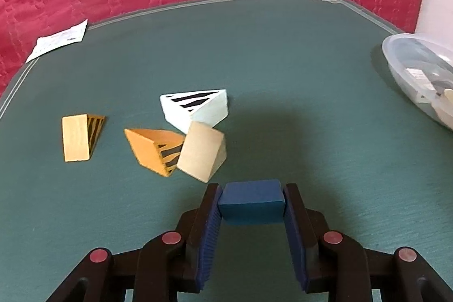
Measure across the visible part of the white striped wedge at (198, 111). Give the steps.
Physical size ≈ 5.7 cm
Edge pixels: (164, 115), (227, 108)
Apparent size = √((227 − 164)² + (115 − 108)²) = 63 px
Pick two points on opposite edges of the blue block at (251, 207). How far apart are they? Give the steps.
Physical size ≈ 2.1 cm
Edge pixels: (250, 181), (253, 225)
Apparent size = √((253 − 250)² + (225 − 181)²) = 44 px
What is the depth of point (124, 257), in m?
0.071
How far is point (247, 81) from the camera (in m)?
0.271
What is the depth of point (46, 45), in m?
0.375
